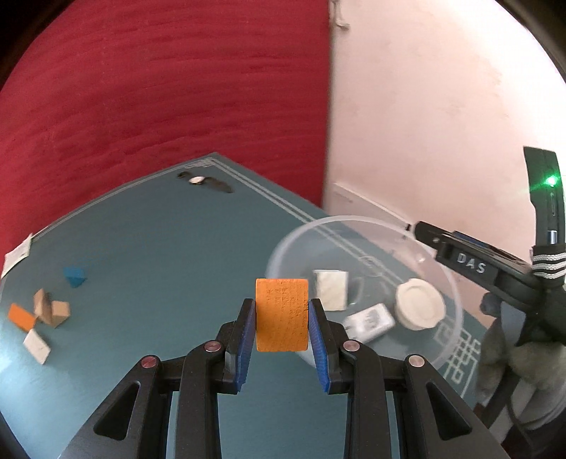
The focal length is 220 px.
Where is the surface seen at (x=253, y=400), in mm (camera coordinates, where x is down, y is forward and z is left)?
(128, 148, 25)

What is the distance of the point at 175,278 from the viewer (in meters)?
0.244

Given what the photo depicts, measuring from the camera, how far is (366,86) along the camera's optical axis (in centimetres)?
60.2

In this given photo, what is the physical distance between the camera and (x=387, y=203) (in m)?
0.776

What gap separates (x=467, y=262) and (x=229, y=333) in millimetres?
140

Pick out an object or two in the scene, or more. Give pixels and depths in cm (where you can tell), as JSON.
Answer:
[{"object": "white block", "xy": [331, 295], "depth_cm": 21.4}, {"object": "white charger", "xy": [370, 322], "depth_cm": 18.2}, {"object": "orange wedge", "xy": [22, 317]}, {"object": "white round lid", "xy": [419, 309], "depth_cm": 19.3}, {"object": "orange block", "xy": [282, 314], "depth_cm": 11.5}, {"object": "clear plastic bowl", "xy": [449, 282]}]

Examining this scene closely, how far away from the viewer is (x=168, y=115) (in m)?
0.448

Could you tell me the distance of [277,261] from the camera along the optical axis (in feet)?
0.736

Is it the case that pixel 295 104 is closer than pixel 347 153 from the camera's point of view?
Yes

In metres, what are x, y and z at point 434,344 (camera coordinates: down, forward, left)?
(0.104, 0.178, -0.163)

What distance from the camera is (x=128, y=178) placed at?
46.7cm

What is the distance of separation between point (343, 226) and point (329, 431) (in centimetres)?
24.9

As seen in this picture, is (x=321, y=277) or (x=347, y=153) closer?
(x=321, y=277)

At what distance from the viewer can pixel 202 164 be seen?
525 mm

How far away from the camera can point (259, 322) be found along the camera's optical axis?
116 mm

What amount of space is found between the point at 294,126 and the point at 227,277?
0.680m

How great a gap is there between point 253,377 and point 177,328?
0.093 meters

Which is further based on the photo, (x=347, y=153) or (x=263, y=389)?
(x=347, y=153)
